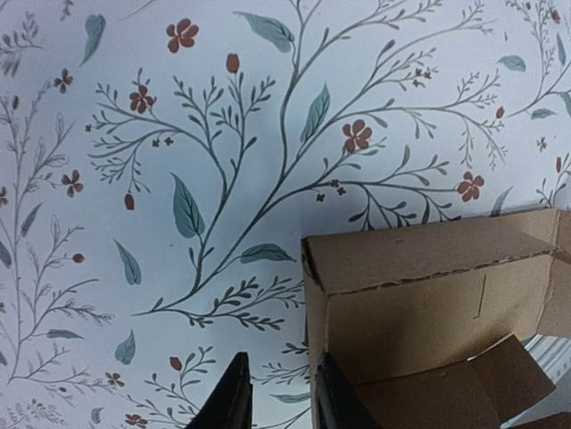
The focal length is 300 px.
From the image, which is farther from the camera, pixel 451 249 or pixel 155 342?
pixel 155 342

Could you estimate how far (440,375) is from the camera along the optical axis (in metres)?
0.15

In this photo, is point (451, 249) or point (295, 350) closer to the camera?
point (451, 249)

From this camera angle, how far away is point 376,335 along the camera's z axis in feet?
0.49

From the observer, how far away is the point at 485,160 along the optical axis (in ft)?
0.47

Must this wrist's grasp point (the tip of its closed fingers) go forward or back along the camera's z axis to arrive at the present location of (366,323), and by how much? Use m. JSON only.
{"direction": "forward", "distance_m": 0.056}

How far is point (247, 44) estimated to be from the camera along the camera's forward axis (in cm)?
12.5

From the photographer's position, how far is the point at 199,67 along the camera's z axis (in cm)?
12.6

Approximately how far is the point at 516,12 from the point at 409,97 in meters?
0.11

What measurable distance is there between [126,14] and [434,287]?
21.2cm

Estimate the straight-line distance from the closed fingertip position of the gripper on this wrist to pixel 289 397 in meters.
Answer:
0.11

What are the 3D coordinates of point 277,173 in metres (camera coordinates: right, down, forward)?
(-0.002, -0.017, 0.140)

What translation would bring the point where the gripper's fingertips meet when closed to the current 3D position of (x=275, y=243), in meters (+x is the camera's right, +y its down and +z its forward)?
(-0.004, -0.036, 0.055)

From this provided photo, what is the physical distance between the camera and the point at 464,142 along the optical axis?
141 millimetres

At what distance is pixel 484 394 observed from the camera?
0.13 m

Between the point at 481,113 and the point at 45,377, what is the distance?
13.74 inches

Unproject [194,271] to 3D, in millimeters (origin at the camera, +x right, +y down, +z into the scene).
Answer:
(-45, 31, 148)

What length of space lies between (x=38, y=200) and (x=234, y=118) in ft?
0.40

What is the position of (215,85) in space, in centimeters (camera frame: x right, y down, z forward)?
(-3.1, -5.6, 12.8)

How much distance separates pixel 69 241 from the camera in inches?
5.52

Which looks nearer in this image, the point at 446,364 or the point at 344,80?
the point at 344,80

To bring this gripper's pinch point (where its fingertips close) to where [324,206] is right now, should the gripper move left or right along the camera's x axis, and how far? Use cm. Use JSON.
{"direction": "right", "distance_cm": 1.9}

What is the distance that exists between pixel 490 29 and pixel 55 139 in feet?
0.82

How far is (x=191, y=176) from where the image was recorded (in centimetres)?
13.7

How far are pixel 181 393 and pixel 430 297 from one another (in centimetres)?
16.5
